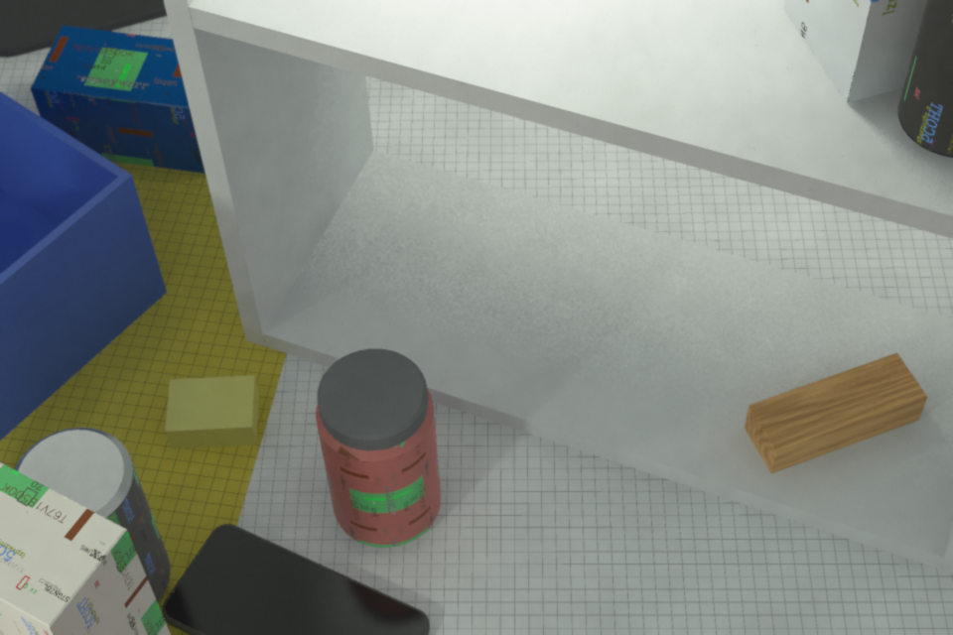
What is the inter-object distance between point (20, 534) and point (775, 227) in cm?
58.6

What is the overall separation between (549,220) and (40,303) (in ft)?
1.138

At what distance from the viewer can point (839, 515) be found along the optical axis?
94.0cm

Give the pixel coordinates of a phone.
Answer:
[278,594]

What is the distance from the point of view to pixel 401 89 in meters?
1.186

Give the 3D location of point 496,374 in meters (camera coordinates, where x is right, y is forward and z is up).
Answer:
(0.013, 1.008, -0.037)

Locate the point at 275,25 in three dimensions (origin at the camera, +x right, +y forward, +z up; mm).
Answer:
(-102, 794, 149)

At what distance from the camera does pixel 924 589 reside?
92.5 centimetres

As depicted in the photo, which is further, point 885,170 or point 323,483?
point 323,483

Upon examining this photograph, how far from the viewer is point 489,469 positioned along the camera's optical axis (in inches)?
38.67

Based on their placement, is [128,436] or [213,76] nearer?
[213,76]

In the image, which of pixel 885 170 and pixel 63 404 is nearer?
pixel 885 170

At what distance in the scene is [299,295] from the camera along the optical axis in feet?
3.446

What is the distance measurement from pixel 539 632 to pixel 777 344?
0.827 feet

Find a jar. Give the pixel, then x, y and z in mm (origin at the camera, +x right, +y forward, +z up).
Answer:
[379,446], at (-53, 858, -71)

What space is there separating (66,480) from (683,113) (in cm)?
38.2

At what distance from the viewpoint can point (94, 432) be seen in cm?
86.0

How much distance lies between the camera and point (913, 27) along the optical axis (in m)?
0.722

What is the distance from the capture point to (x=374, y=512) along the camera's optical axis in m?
0.910
